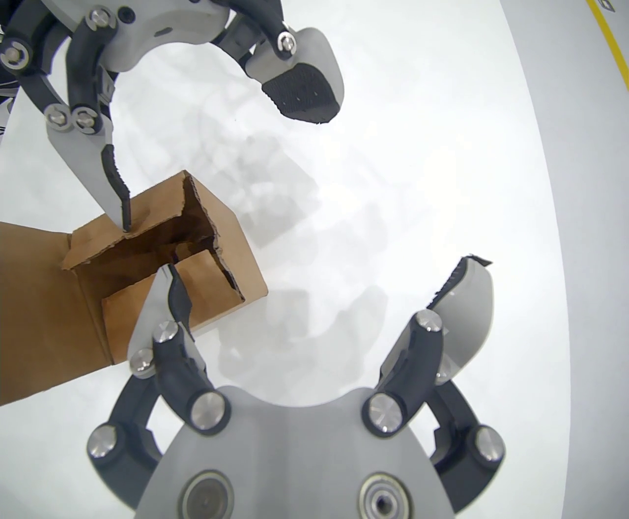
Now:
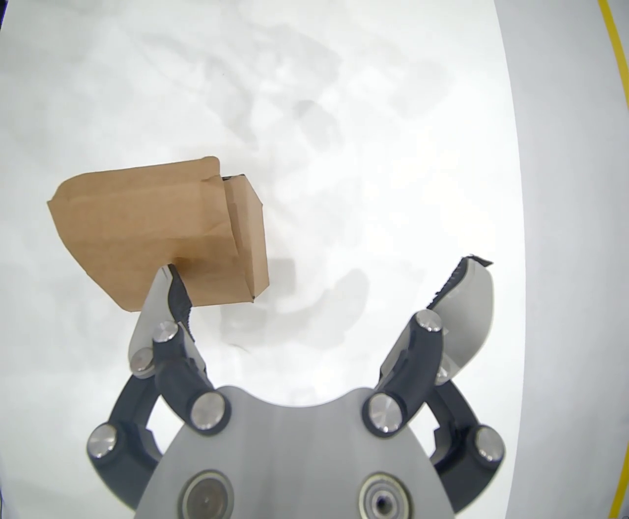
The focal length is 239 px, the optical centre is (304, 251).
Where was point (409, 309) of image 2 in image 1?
hidden
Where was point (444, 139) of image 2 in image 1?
[470, 189]
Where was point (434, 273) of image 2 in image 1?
hidden
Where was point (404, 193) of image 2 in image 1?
[426, 248]
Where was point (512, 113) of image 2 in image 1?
[543, 163]
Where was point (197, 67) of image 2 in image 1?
[213, 112]
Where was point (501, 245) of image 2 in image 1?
[541, 311]
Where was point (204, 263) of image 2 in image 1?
moved
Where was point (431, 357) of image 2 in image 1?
on the gripper
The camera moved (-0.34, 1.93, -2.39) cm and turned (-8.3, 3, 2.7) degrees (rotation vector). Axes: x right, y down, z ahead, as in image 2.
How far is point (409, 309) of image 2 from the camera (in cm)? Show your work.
In image 1: hidden, so can't triangulate
Depth by eye ≈ 23.2 cm
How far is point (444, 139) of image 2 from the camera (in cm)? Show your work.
In image 1: (470, 189)
Lens distortion: too large to triangulate
Depth by eye ≈ 23.2 cm
